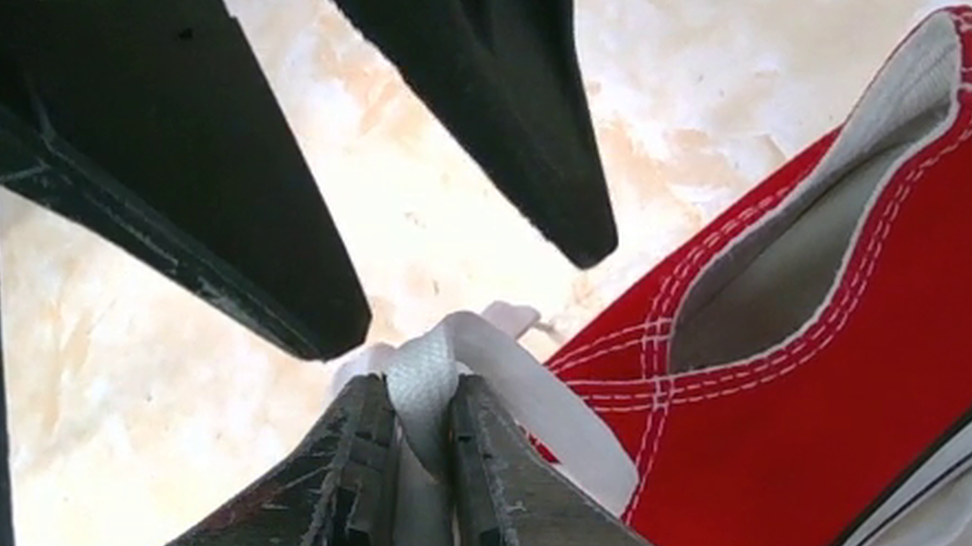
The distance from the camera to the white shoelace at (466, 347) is 145 mm.
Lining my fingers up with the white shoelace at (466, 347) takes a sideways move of 7 mm to the right.
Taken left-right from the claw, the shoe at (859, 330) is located 79 mm to the right.
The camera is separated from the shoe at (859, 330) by 170 mm.
